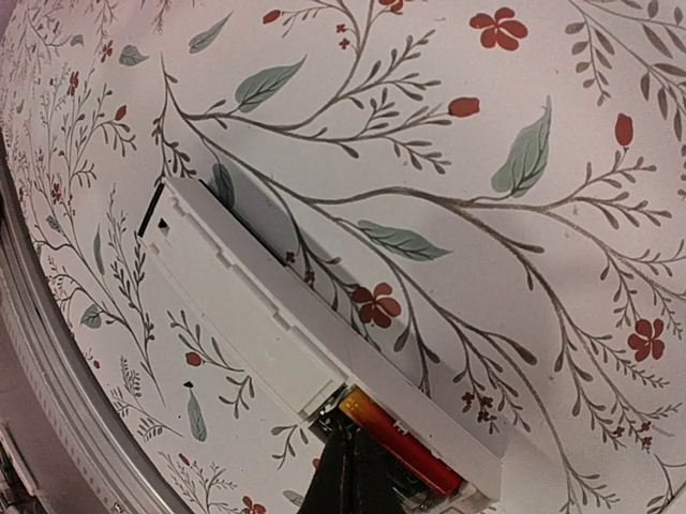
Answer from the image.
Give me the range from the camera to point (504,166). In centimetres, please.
approx. 9.5 centimetres

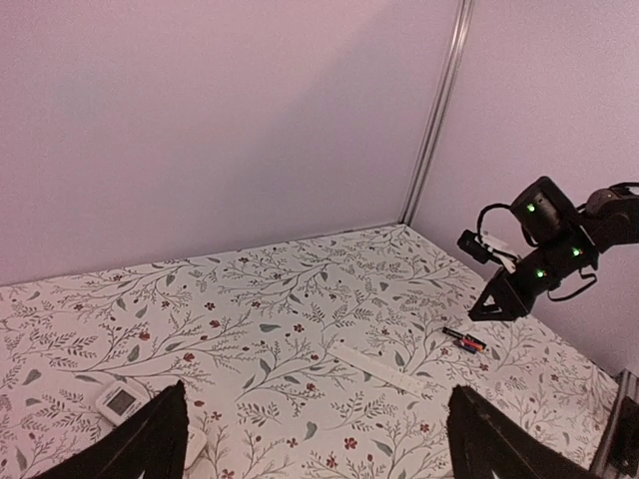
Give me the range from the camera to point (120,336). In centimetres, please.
approx. 40.6 centimetres

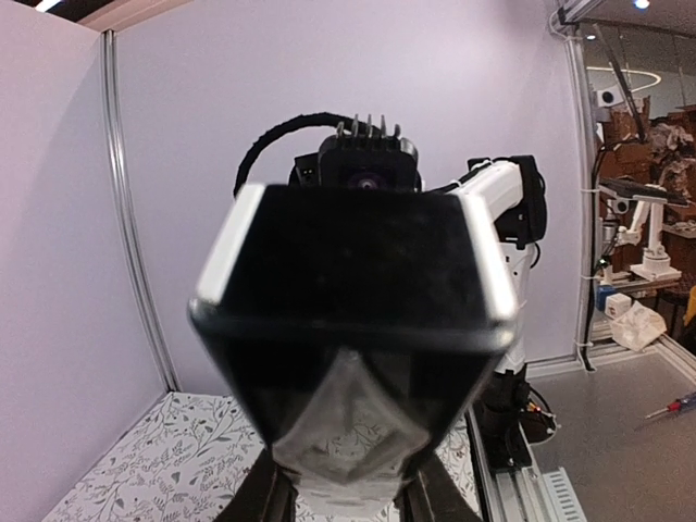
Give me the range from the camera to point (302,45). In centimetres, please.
approx. 65.9 centimetres

